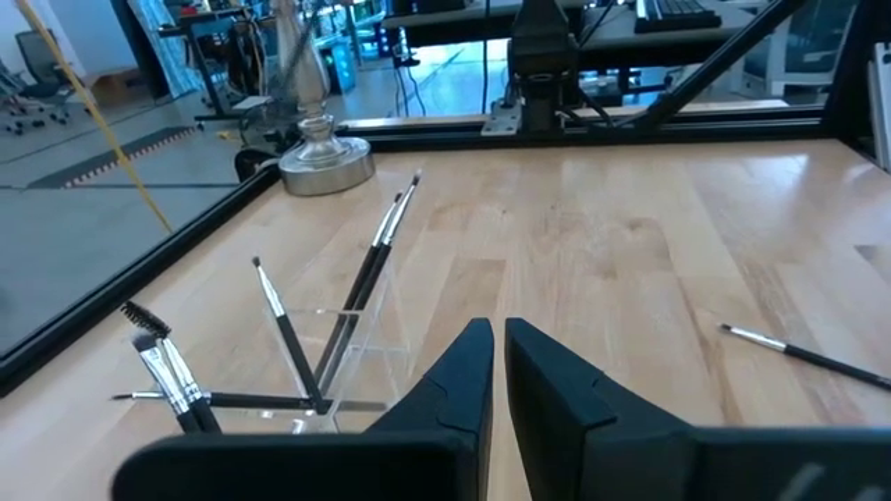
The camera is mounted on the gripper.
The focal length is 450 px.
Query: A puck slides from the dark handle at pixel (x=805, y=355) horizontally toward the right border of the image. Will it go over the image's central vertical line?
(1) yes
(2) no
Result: 2
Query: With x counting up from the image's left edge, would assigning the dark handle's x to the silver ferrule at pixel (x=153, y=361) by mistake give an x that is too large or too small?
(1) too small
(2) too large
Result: 2
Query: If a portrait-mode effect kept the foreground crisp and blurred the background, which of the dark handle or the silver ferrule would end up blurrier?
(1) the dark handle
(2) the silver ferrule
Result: 1
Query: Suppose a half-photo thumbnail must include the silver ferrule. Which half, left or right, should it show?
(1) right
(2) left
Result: 2
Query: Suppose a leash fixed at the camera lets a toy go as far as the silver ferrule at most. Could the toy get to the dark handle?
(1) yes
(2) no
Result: 2
